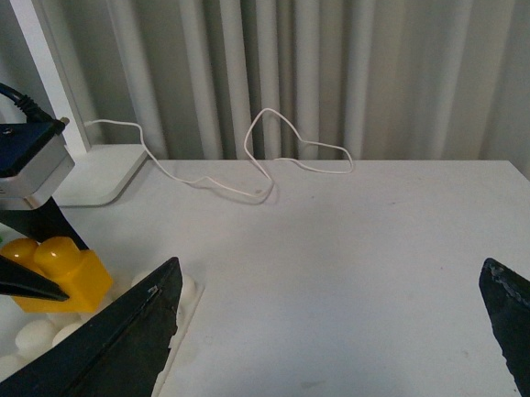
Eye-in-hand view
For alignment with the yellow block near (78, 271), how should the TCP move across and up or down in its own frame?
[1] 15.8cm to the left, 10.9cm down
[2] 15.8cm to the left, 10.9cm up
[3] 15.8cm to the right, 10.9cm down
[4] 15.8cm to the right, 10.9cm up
1
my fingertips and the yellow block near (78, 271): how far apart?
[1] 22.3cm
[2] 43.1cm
1
